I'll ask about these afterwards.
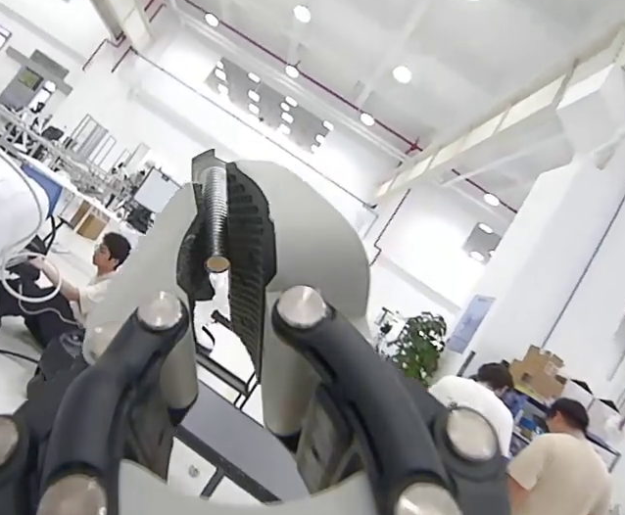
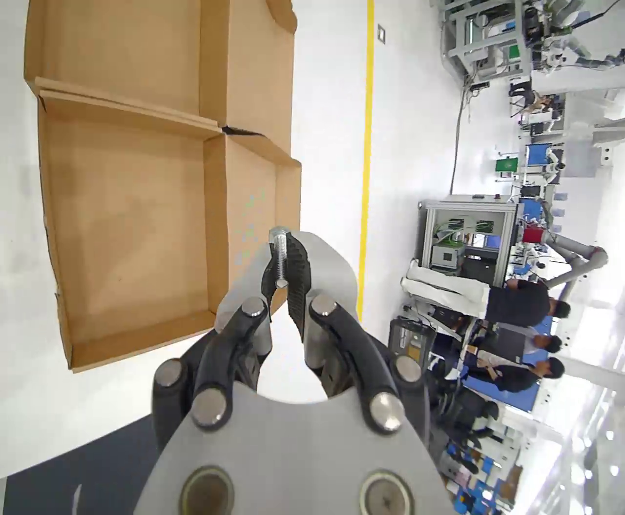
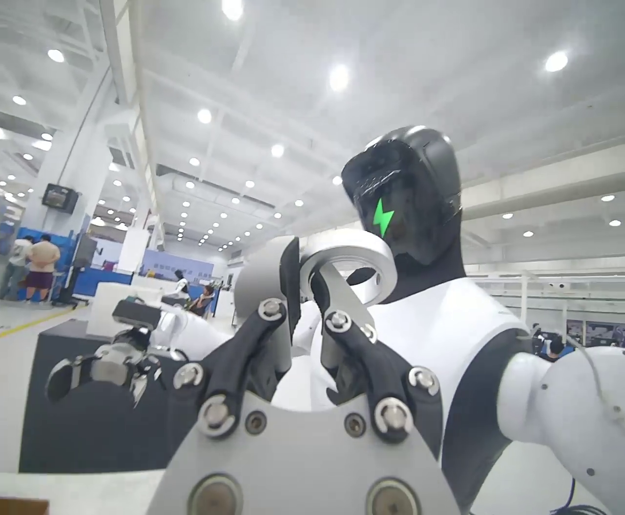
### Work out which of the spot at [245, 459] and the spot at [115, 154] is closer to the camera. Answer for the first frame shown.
The spot at [245, 459]

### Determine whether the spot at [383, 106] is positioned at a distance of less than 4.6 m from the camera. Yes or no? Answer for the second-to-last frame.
Yes

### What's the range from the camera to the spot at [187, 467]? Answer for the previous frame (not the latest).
About 0.05 m

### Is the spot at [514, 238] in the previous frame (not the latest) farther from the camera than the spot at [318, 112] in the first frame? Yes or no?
No

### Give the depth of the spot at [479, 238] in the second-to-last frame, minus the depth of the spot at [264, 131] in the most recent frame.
-2.60 m

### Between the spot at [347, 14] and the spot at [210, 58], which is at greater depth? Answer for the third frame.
The spot at [210, 58]

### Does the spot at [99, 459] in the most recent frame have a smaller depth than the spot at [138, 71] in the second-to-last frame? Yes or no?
No

